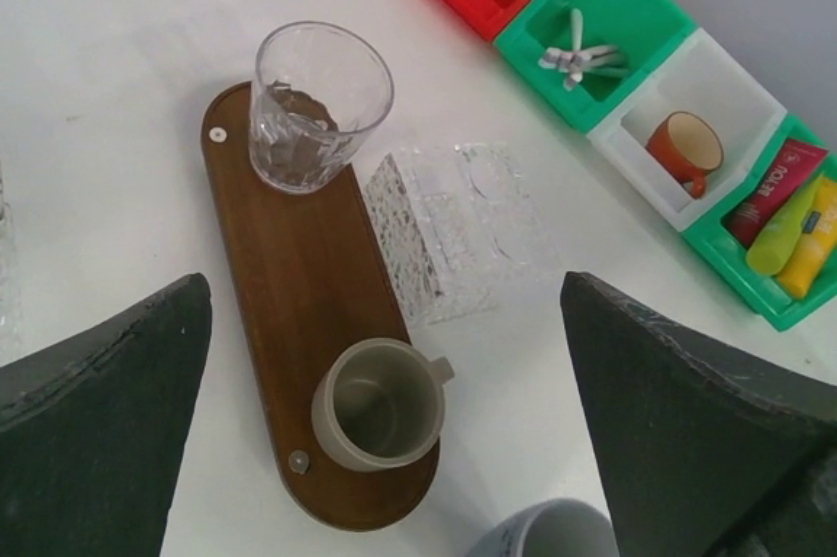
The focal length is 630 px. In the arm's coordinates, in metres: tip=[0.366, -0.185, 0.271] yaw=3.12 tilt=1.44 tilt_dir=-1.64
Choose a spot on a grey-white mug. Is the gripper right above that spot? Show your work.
Grey-white mug: pixel (379, 398)
Going straight down, the gripper lands at: (235, 462)
Gap right in the image ≈ 0.076 m
Gap up in the image ≈ 0.036 m
Image right, in the arm's axes = (cos(yaw), sin(yaw)) = (cos(3.12), sin(3.12)) = (-1.000, 0.022)
Image up, in the arm's axes = (-sin(yaw), cos(yaw)) = (-0.022, -1.000)
Move = gap right × image right + gap up × image up = 0.076 × (-1.000, 0.022) + 0.036 × (-0.022, -1.000) = (-0.077, -0.034) m
Target = tip + move = (0.366, -0.185) + (-0.077, -0.034) = (0.289, -0.219) m
Distance to move = √((-0.077)² + (-0.034)²) = 0.084 m
Lined up (within 0.02 m)? 0.084 ≥ 0.02, so no
